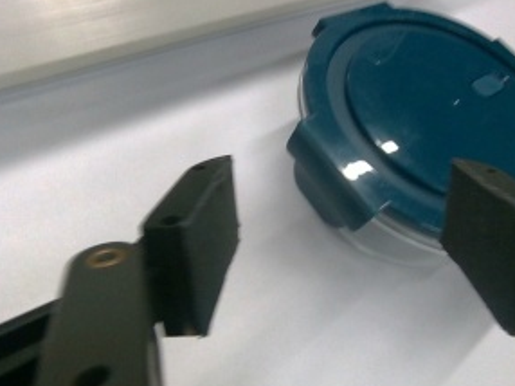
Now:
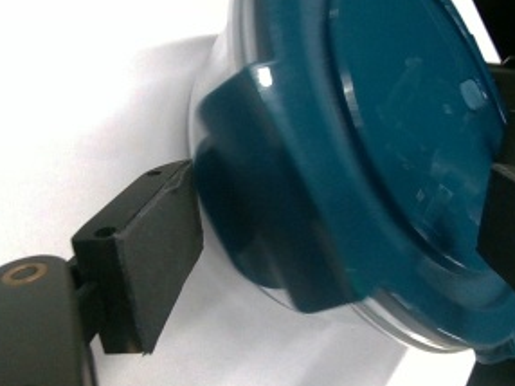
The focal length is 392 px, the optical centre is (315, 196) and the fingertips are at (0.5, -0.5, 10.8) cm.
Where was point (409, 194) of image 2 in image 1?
[428, 173]
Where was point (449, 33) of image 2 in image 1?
[466, 50]
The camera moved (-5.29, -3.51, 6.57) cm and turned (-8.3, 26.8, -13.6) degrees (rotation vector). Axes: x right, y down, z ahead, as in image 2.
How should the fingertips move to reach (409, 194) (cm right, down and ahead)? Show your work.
Same point in image 1: (428, 173)
Lens distortion: small
With the camera's turn undone = (428, 173) rotated by (8.3, -26.8, 13.6) degrees = (252, 121)
Parallax in x = 252 - 409 = -157 px
Pixels from centre = 252 - 315 = -63 px
Depth = (focal length * move right - pixels from centre * move ahead) / parallax = (392 * (-5.29) - (-63) * 6.57) / (-157) = (-2073.68 - (-413.91)) / (-157) = -1659.77 / (-157) = 10.6 cm
Right of the camera = (x - centre x) * depth / focal length = (409 - 315) * 10.6 / 392 = 2.5 cm
Down from the camera = (y - centre y) * depth / focal length = (194 - 196) * 10.6 / 392 = -0.1 cm
Offset = (right, down, depth) - fingertips = (2.5, -0.1, 10.6) - (0.5, -0.5, 10.8) = (2.0, 0.4, -0.2) cm
If I closed now, would that point be between the fingertips? maybe
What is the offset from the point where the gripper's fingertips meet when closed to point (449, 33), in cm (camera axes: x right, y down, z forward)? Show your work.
Same point in image 1: (466, 50)
Lens distortion: small
With the camera's turn undone = (466, 50) rotated by (8.3, -26.8, 13.6) degrees = (316, 15)
Parallax in x = 316 - 449 = -133 px
Pixels from centre = 316 - 315 = 1 px
Depth = (focal length * move right - pixels from centre * move ahead) / parallax = (392 * (-5.29) - 1 * 6.57) / (-133) = (-2073.68 - 6.57) / (-133) = -2080.25 / (-133) = 15.6 cm
Right of the camera = (x - centre x) * depth / focal length = (449 - 315) * 15.6 / 392 = 5.3 cm
Down from the camera = (y - centre y) * depth / focal length = (33 - 196) * 15.6 / 392 = -6.5 cm
Offset = (right, down, depth) - fingertips = (5.3, -6.5, 15.6) - (0.5, -0.5, 10.8) = (4.8, -6.0, 4.8) cm
If I closed now, would that point be between the fingertips? no
